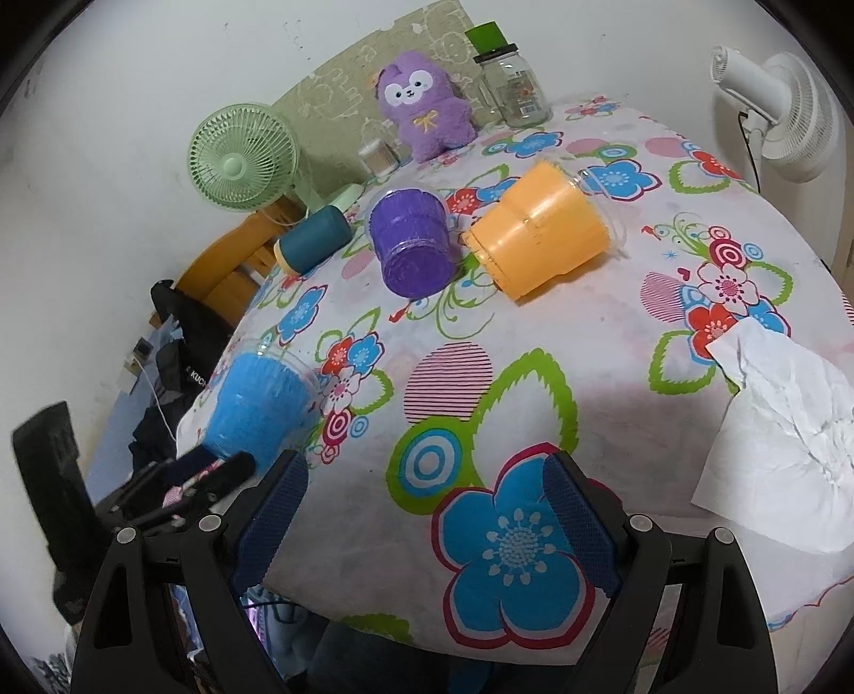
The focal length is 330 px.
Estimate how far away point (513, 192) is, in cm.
16.6
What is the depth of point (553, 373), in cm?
16.1
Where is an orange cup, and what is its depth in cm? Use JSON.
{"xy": [547, 227], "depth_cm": 15.5}
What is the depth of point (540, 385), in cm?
16.2
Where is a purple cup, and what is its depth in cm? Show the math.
Position in the image: (407, 220)
Edge pixels: (376, 254), (448, 230)
Apparent size = sqrt((448 - 376)**2 + (254 - 230)**2) = 76 px
Physical size ~ 5.7 cm
Distance from the camera = focal length * physical size / apparent size = 330 * 5.7 / 76 = 24.8 cm
